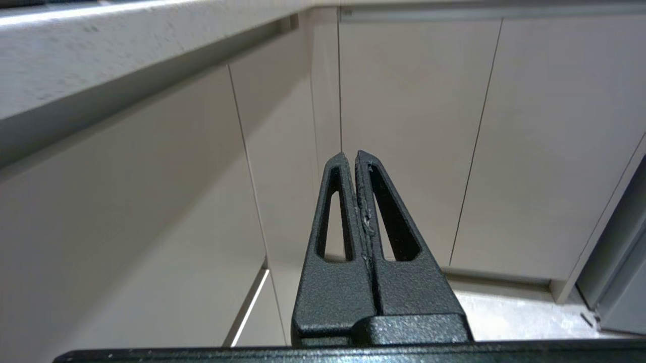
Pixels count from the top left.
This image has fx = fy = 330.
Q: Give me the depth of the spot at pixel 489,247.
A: 89.4 centimetres
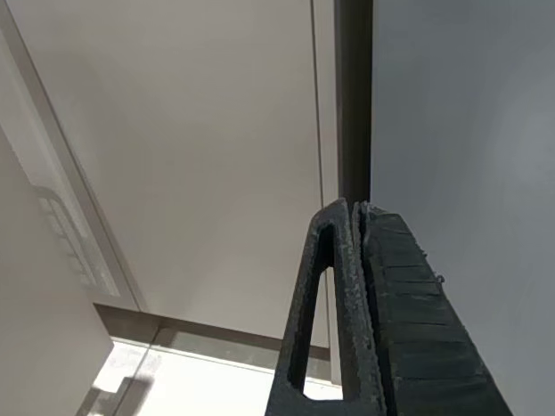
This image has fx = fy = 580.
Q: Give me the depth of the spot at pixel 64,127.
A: 67.7 centimetres
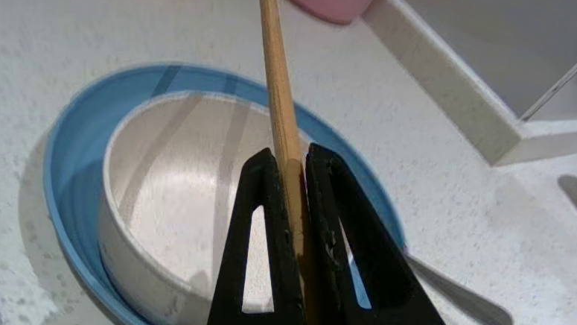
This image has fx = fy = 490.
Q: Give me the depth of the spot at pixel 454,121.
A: 52.7 centimetres
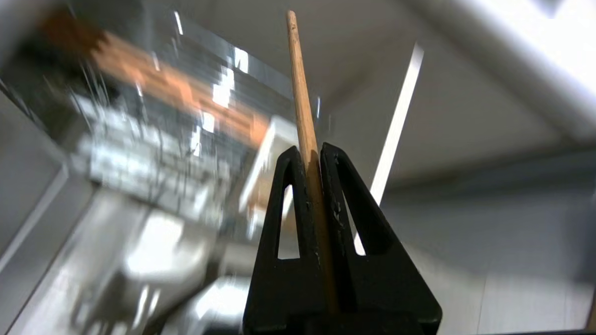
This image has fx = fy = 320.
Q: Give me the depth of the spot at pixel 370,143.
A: 43.0 centimetres
